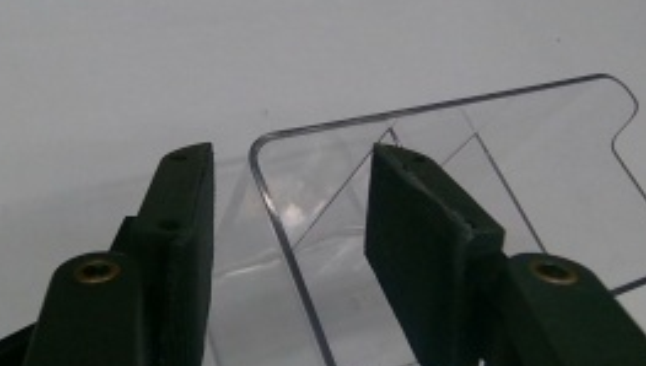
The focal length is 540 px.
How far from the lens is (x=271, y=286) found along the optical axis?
8.54 inches

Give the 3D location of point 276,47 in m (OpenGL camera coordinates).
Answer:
(-0.025, 0.070, -0.275)

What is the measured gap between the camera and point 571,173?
0.30 meters

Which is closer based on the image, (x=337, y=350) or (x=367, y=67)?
(x=337, y=350)

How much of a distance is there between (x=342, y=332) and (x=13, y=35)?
0.20m

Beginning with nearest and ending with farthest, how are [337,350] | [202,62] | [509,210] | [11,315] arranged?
[11,315] → [337,350] → [202,62] → [509,210]

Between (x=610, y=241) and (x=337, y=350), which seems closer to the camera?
(x=337, y=350)

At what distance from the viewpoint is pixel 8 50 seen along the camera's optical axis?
22.3 centimetres

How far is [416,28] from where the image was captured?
1.038 feet

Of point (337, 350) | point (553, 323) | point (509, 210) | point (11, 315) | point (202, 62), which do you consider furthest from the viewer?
point (509, 210)

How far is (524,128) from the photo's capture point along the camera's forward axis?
1.009 ft

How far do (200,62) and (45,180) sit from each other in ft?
0.31

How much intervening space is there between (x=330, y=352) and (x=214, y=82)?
0.440ft

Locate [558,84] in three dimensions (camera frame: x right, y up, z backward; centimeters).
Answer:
(13.8, 5.8, -33.4)

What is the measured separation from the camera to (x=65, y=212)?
201 millimetres

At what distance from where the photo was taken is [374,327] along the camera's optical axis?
0.23m

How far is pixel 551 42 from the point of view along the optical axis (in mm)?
351

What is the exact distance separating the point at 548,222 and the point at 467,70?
0.311 ft

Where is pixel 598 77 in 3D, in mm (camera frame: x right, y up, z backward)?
(167, 65, -350)

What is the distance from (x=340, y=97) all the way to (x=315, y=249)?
84 mm

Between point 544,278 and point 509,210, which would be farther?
point 509,210

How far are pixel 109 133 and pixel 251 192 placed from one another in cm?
6.7

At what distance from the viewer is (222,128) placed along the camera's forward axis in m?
0.24
